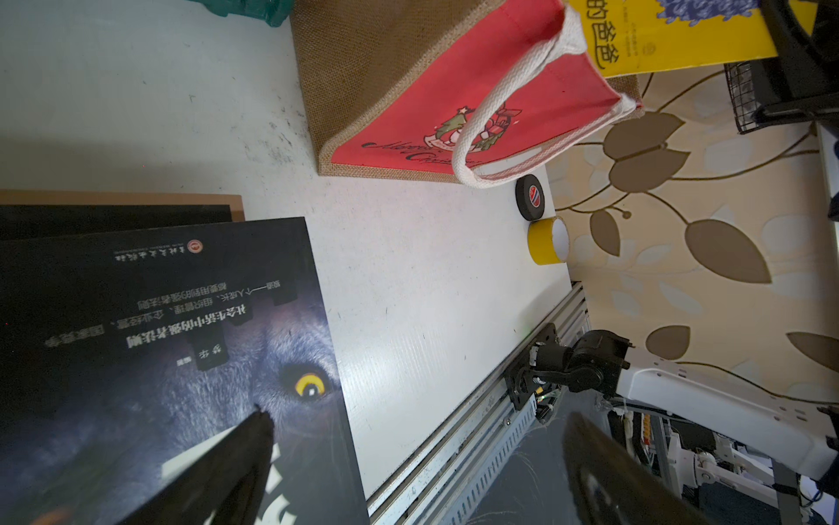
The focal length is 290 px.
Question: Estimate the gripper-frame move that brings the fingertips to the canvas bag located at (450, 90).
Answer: right by 2.5 cm, up by 9.7 cm, forward by 20.1 cm

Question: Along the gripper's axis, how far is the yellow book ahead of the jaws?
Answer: about 23.7 cm

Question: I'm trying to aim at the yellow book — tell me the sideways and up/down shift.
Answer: right by 18.9 cm, up by 13.6 cm

